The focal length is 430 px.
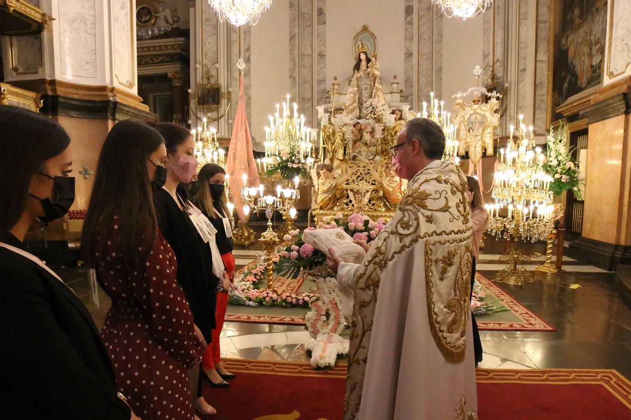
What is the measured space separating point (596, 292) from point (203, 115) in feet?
35.7

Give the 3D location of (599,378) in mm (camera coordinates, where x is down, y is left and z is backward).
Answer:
(1489, -2506, -3634)

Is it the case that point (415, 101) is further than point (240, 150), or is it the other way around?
point (415, 101)

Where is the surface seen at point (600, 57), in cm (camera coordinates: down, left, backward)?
(-339, -644, -990)

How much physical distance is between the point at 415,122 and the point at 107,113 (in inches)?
303

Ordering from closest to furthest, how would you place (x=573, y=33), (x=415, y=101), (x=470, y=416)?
(x=470, y=416), (x=573, y=33), (x=415, y=101)

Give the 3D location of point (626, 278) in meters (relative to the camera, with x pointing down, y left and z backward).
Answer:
(1.09, -4.86, -6.55)

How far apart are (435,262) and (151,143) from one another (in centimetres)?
125

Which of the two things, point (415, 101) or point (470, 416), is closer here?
point (470, 416)

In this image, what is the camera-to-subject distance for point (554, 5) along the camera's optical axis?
40.7 feet

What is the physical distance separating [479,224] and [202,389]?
261 centimetres

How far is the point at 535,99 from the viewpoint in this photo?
12.8 meters

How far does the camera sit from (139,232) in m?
1.60

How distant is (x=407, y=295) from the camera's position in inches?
72.4

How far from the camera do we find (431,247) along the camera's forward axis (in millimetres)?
1789

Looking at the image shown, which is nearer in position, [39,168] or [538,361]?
[39,168]

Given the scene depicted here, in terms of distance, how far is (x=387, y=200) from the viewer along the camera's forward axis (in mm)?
8371

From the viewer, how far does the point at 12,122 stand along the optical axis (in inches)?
42.8

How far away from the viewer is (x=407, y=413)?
1.78 metres

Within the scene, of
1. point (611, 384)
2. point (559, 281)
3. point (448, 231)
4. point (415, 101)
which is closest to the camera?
point (448, 231)

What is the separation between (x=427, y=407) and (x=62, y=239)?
7.87 meters

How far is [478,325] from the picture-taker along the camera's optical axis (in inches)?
198

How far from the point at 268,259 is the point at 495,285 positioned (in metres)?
3.73
